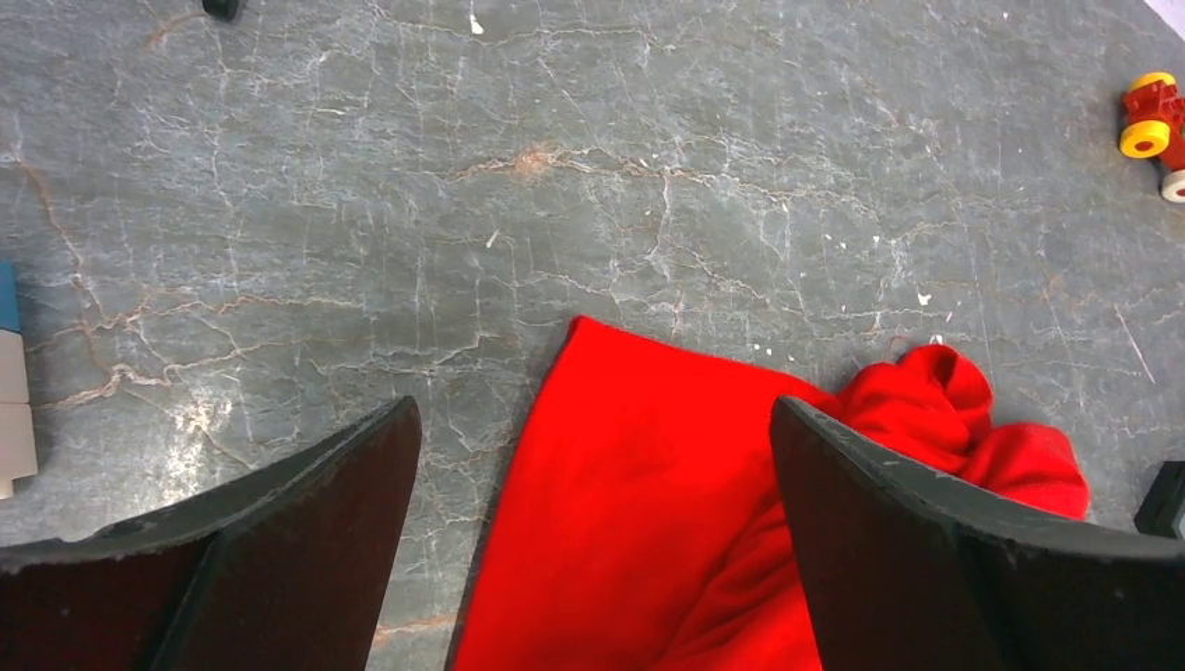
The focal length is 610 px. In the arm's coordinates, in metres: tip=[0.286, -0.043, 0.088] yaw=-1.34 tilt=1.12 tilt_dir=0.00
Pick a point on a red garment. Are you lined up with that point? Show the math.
Red garment: pixel (639, 576)
Where the gripper would land if lowered straight down: (503, 424)
Gap right in the picture ≈ 0.053 m
Gap up in the picture ≈ -0.057 m
Picture right, in the arm's axes = (cos(yaw), sin(yaw)) = (cos(-1.34), sin(-1.34)) = (0.229, -0.973)
Picture up, in the arm's axes = (-sin(yaw), cos(yaw)) = (0.973, 0.229)
Move = gap right × picture right + gap up × picture up = 0.053 × (0.229, -0.973) + (-0.057) × (0.973, 0.229) = (-0.043, -0.065) m
Target = tip + move = (0.286, -0.043) + (-0.043, -0.065) = (0.243, -0.108) m
Length of the move = √((-0.043)² + (-0.065)²) = 0.078 m
Lined up (within 0.02 m)? 0.078 ≥ 0.02, so no
